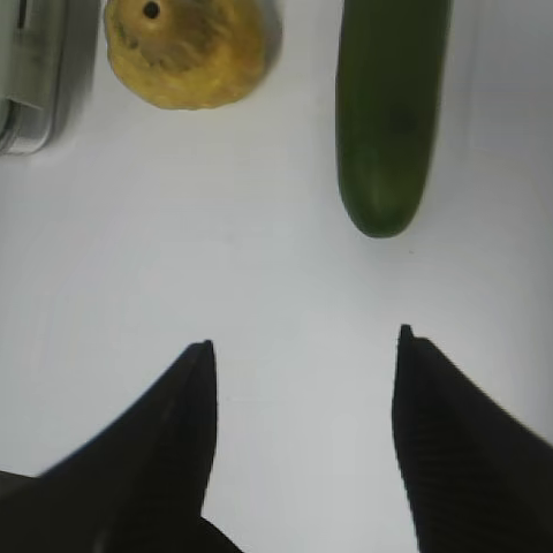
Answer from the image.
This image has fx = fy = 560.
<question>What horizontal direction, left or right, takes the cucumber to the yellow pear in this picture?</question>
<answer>left</answer>
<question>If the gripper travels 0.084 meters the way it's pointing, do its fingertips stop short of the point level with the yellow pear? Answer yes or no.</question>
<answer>yes</answer>
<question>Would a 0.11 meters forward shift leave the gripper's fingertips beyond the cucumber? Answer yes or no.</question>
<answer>no</answer>
